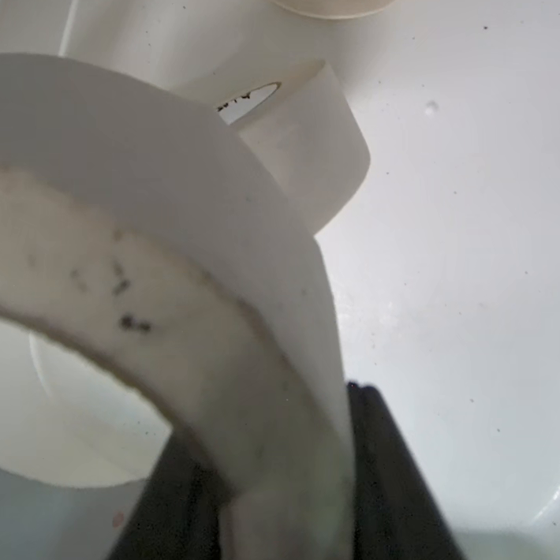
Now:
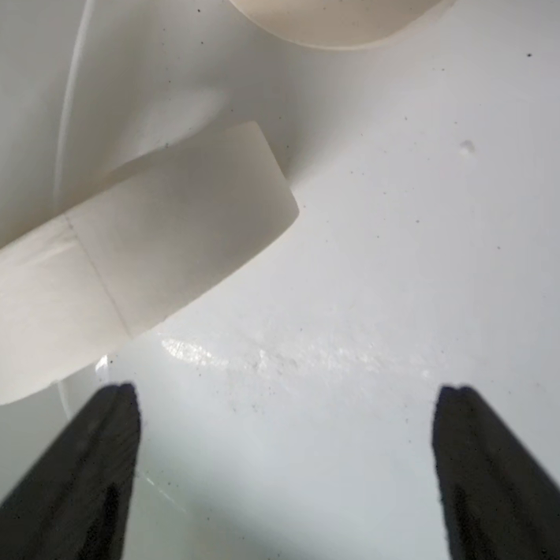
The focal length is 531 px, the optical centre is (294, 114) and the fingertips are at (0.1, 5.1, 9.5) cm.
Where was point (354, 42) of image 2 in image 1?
[353, 12]
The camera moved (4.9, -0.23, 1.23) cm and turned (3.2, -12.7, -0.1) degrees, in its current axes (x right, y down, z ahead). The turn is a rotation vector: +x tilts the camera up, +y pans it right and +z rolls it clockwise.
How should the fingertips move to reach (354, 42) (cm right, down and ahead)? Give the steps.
Same point in image 1: (353, 12)
Lens distortion: small
With the camera's turn undone = (353, 12) rotated by (-3.2, 12.7, 0.1) degrees = (476, 38)
Parallax in x = 476 - 354 = 122 px
Pixels from centre = 476 - 294 = 182 px
Depth = (focal length * move right - pixels from centre * move ahead) / parallax = (531 * 4.9 - 182 * 1.23) / 122 = (2601.9 - 223.86) / 122 = 2378.04 / 122 = 19.5 cm
Right of the camera = (x - centre x) * depth / focal length = (354 - 294) * 19.5 / 531 = 2.2 cm
Down from the camera = (y - centre y) * depth / focal length = (42 - 114) * 19.5 / 531 = -2.6 cm
From the fingertips = (right, down, depth) - fingertips = (2.2, -2.6, 19.5) - (0.1, 5.1, 9.5) = (2.1, -7.7, 10.0) cm
Is that point where the fingertips would close? no
